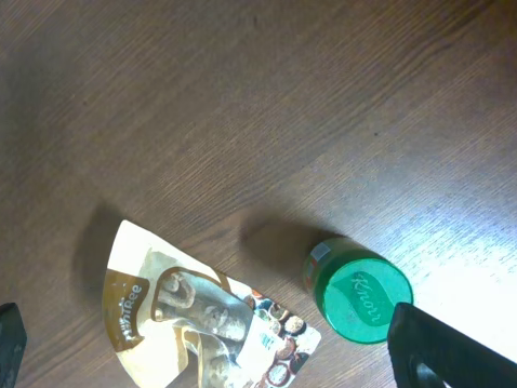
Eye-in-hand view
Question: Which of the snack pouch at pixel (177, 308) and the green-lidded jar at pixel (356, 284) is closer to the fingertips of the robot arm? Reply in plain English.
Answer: The nearer one: the green-lidded jar.

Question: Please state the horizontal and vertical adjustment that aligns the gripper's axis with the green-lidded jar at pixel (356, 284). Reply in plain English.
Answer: Move 106 mm to the right and 95 mm down.

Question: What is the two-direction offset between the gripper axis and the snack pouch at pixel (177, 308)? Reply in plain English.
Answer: The alignment correction needed for the snack pouch at pixel (177, 308) in the end effector's frame is 30 mm to the left and 153 mm down.

